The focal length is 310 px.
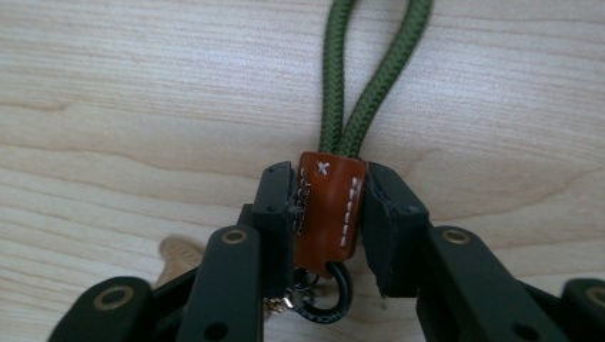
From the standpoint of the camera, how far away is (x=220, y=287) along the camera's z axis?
5.5cm

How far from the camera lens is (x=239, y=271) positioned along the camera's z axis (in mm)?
59

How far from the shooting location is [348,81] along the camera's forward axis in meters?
0.106

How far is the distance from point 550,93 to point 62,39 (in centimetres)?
17.2

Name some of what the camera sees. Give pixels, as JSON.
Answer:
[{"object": "dark ring", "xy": [336, 295]}]

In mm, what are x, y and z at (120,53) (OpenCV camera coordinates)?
(-66, -43, 112)

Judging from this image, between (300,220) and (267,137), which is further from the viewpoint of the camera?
(267,137)

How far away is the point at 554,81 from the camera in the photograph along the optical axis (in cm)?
10.1

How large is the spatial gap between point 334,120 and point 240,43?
47 millimetres

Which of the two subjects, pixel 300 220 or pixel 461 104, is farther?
pixel 461 104

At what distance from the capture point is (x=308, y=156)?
0.084m

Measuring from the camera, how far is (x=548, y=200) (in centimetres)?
10.5

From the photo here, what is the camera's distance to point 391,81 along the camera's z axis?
3.70 inches

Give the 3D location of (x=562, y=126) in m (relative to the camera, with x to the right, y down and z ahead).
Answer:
(0.087, -0.015, 0.102)

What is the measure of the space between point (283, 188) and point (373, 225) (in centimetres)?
2.5

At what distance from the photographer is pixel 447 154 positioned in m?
0.106

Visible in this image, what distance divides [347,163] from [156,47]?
82 mm
